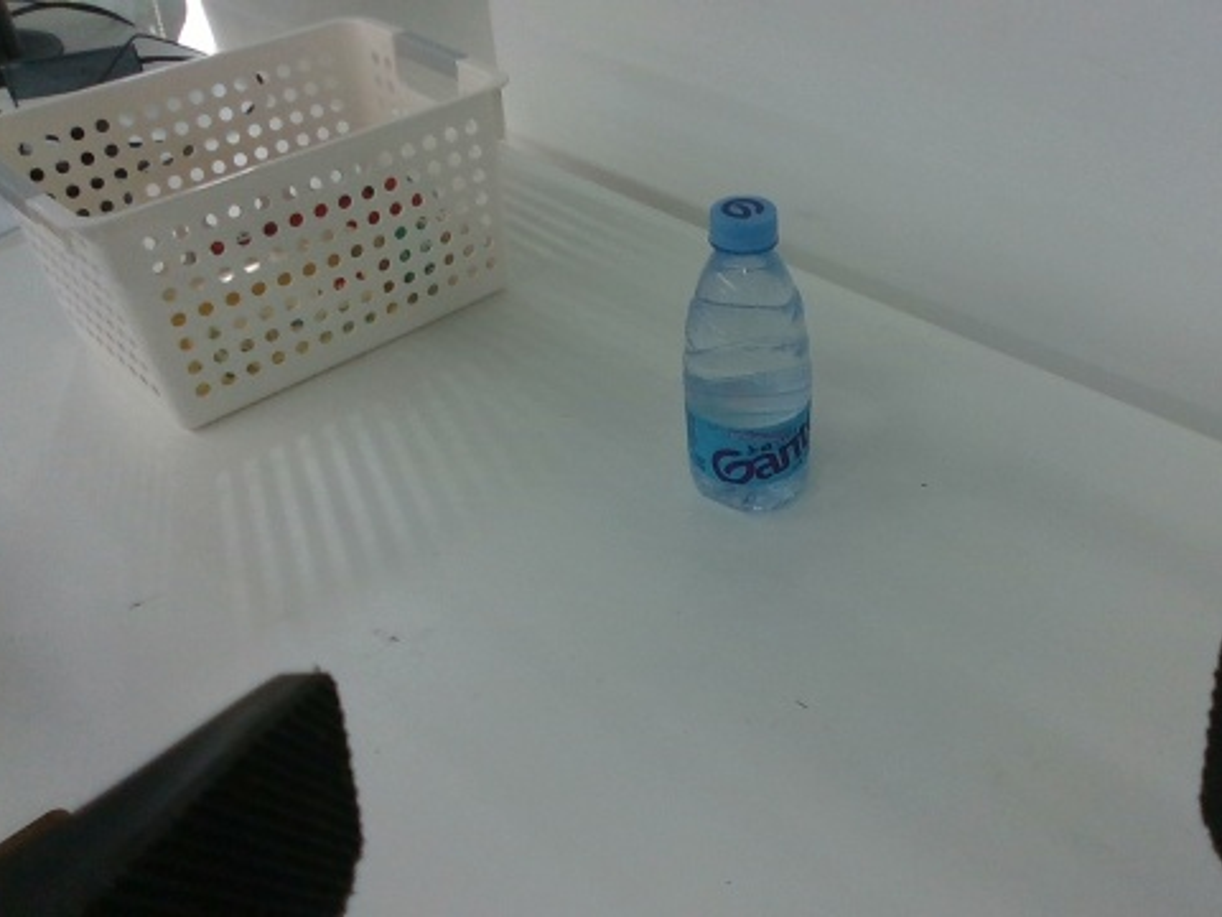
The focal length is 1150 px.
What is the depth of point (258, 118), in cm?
78.9
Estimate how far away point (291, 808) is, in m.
0.110
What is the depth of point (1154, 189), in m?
0.656
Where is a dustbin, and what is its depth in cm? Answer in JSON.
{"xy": [258, 205], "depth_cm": 61.6}
